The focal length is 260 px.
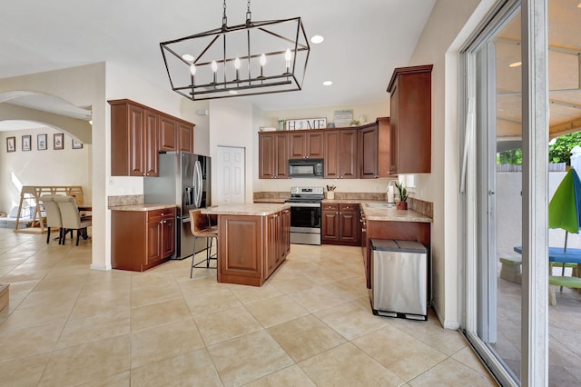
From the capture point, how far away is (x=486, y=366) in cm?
173

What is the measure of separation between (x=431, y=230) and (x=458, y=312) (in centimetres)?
77

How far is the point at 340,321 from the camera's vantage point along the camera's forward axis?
2348mm

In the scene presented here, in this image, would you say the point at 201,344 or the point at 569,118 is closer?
the point at 569,118

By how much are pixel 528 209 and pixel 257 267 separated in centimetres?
257

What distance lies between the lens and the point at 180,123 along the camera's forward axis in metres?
5.03

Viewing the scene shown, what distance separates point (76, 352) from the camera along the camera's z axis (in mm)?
1904

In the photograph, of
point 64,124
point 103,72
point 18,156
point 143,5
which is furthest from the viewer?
point 18,156

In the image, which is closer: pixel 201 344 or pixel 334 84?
pixel 201 344

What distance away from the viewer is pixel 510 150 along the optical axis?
5.37ft

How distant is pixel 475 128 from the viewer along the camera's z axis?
2.01 metres

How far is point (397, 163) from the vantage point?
109 inches

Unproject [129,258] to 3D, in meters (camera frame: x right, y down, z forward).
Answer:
(-2.35, 0.95, 3.77)

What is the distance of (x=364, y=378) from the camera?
164 centimetres

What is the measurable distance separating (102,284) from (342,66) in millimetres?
4485

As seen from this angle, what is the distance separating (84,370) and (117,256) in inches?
96.2

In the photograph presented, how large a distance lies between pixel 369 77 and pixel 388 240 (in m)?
2.99

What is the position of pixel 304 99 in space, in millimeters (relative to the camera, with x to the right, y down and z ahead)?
(298, -1989, 5477)

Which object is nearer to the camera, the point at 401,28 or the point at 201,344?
the point at 201,344

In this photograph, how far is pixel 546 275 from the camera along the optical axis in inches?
49.9

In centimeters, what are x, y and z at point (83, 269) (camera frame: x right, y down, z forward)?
(-306, 112, 383)

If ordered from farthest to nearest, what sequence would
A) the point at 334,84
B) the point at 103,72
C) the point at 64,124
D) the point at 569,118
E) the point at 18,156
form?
the point at 18,156 > the point at 64,124 > the point at 334,84 > the point at 103,72 > the point at 569,118

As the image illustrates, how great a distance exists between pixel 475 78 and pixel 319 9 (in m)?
1.64
